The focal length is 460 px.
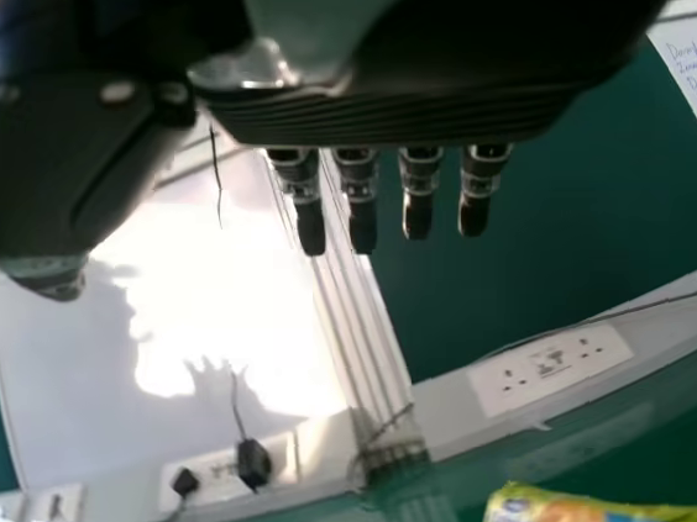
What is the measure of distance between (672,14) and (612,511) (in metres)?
0.942

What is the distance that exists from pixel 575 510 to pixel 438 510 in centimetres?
32.8

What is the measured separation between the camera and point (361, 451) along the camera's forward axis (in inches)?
24.34

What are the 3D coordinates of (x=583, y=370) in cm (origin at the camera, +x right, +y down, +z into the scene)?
(31.7, 14.9, 56.9)

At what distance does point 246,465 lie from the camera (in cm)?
57.7

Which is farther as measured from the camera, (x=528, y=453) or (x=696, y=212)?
(x=696, y=212)

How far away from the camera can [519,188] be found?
0.712 meters

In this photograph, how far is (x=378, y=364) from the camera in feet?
2.333

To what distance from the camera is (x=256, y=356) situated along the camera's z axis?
0.743 metres

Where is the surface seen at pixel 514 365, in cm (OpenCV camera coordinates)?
(23.7, 15.1, 62.7)

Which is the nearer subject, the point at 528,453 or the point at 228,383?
the point at 528,453

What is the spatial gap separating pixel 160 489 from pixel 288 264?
421 millimetres

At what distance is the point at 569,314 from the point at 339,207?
0.407m

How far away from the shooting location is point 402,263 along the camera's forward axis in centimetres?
73.4

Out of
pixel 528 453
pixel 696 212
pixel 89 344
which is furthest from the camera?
pixel 89 344

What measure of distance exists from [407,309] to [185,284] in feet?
1.261

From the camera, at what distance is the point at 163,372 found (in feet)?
2.494

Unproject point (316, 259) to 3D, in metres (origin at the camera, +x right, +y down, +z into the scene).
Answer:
(-0.052, -0.002, 0.763)

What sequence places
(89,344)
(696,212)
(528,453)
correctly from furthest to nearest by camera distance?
(89,344), (696,212), (528,453)

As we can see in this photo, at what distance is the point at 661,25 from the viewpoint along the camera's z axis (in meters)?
0.691

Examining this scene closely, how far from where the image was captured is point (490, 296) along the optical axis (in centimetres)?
69.5

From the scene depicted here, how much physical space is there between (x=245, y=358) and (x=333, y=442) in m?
0.208

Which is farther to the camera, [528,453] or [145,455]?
[145,455]
